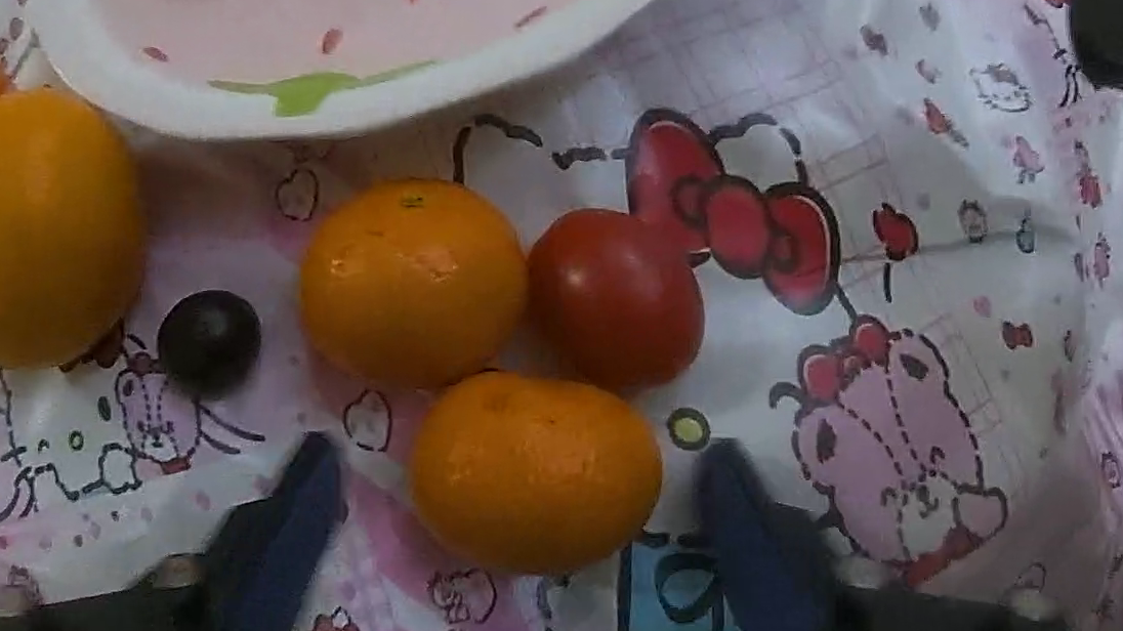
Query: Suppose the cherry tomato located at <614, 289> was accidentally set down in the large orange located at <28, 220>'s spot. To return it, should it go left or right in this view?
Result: Right
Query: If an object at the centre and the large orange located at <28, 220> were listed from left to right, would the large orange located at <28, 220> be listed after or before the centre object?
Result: Before
